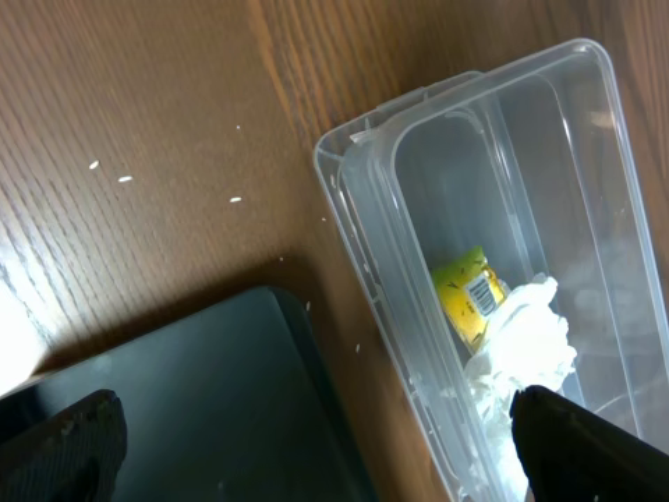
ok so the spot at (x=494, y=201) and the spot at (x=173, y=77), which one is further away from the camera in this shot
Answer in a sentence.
I'd go with the spot at (x=494, y=201).
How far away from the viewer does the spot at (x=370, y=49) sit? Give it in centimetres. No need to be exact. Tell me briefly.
Estimated at 30 centimetres.
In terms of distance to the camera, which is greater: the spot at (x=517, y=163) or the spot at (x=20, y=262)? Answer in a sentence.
The spot at (x=517, y=163) is further.
